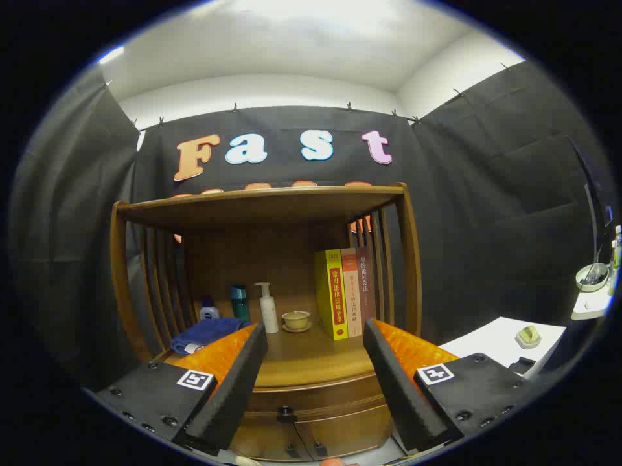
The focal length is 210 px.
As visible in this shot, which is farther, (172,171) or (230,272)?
(172,171)

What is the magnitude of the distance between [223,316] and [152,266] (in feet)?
1.004

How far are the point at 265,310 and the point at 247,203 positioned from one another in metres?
0.388

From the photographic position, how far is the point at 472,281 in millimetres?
960

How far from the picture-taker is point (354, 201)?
0.435m

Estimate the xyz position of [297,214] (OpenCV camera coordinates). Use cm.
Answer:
(-3.2, -5.2, 51.6)

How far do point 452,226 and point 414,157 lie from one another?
574mm

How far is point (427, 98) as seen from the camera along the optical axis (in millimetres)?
1311

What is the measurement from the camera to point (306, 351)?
17.40 inches

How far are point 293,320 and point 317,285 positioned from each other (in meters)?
0.145

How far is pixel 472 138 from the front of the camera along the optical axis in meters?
0.945

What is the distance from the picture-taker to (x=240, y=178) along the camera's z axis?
0.940 meters

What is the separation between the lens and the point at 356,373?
1.024ft

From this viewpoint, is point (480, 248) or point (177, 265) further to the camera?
point (480, 248)

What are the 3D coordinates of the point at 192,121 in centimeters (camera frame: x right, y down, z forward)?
(-70.0, -77.0, 94.6)

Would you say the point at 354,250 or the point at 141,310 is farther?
the point at 141,310

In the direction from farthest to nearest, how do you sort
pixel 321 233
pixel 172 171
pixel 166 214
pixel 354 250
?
pixel 172 171 → pixel 321 233 → pixel 354 250 → pixel 166 214

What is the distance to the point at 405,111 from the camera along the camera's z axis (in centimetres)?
156.4

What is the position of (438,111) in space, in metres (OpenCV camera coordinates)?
(0.995, -1.122, 1.179)

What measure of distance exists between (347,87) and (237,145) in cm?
131.7

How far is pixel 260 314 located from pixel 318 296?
20.0cm

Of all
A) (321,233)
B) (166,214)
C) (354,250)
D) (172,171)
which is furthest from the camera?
(172,171)

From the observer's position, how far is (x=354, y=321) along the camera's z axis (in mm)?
501
